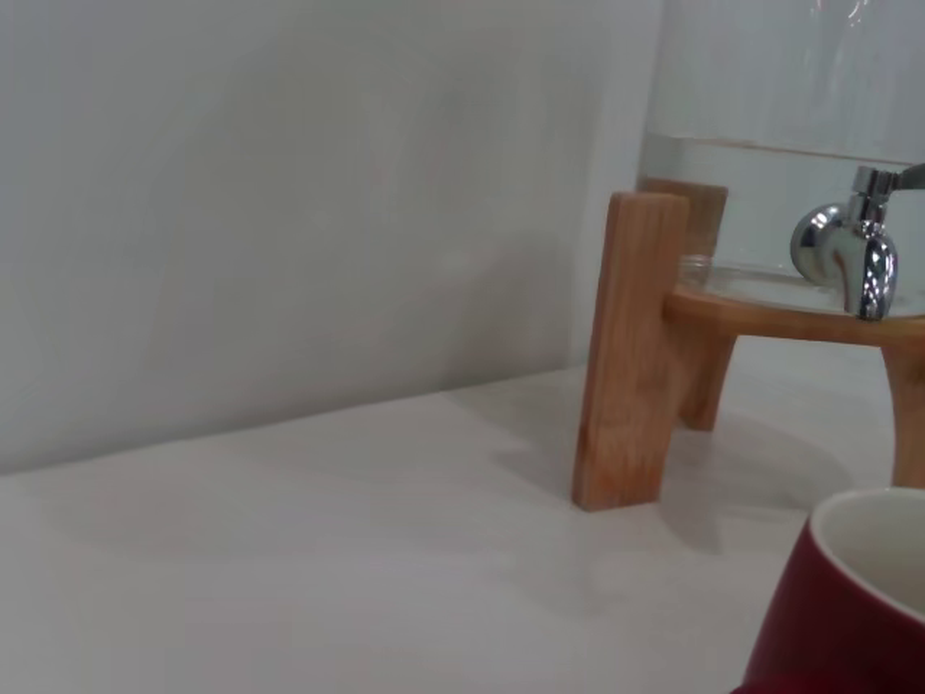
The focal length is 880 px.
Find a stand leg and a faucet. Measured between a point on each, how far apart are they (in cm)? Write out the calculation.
Stand leg: pixel (643, 362), depth ≈ 38.0 cm
Faucet: pixel (843, 249), depth ≈ 32.9 cm
Difference in the image plane ≈ 7.5 cm
Depth difference = 38.0 − 32.9 = 5.1 cm
Straight-line distance = √(difference in the image plane² + depth difference²) = √(7.5² + 5.1²) = 9.1 cm
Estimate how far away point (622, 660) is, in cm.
29.2
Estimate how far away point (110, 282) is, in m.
0.395
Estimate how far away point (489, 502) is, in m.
0.393
